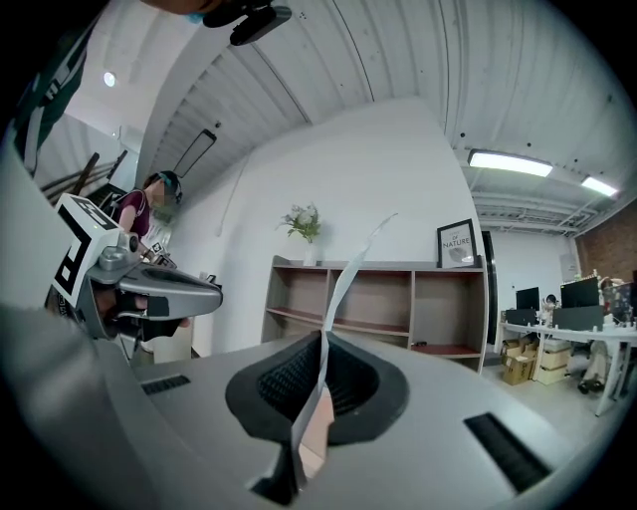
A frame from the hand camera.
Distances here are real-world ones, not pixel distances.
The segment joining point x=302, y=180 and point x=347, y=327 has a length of 1046 mm.
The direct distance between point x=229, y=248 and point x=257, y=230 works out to 382 mm.
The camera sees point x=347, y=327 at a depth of 529 mm.
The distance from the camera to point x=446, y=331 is 472 mm.
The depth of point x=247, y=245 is 1149 mm.
